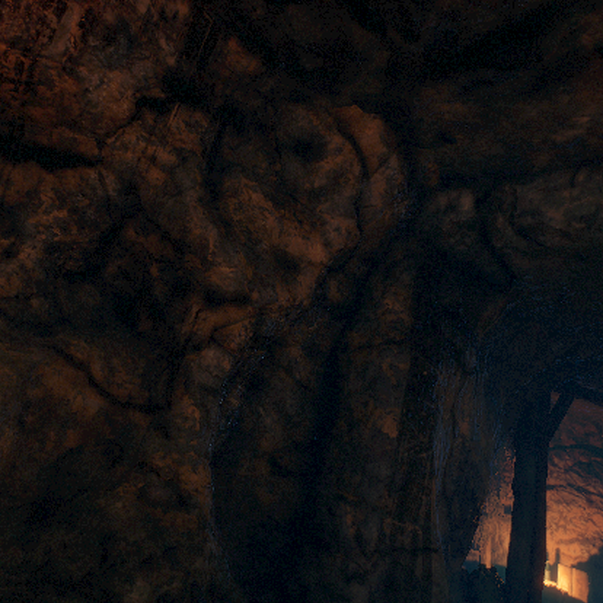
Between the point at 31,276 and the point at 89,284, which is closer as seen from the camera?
the point at 31,276

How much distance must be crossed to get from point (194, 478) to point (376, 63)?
13.6ft

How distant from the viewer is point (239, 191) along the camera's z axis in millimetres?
5229

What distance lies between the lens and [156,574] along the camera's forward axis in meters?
3.55

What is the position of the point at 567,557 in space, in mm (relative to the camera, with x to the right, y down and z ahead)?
(6567, 6285, 12305)

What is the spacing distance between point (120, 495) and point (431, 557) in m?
3.59

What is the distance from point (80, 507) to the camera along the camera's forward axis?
3.82 m

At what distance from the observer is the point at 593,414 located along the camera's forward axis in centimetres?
1213

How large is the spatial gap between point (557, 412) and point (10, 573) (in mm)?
9252

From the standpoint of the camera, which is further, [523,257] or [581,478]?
[581,478]

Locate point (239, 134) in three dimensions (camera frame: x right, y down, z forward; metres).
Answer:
(-0.73, -1.97, 5.33)

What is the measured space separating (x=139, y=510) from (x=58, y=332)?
1.85 m

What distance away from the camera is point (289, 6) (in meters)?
3.81

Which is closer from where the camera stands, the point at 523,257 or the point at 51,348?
the point at 51,348

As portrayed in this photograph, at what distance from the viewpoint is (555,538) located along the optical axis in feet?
41.2

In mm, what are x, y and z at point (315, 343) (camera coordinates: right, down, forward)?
(179, 548, 6426)

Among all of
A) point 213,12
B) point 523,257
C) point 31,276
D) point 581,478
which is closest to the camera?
point 213,12

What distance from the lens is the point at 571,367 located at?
889cm

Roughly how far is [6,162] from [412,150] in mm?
4459

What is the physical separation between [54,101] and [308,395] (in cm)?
442

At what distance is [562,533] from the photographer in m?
12.5

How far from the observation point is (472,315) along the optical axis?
6920 mm

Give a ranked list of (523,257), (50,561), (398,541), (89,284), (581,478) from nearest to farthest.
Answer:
(50,561) < (89,284) < (398,541) < (523,257) < (581,478)
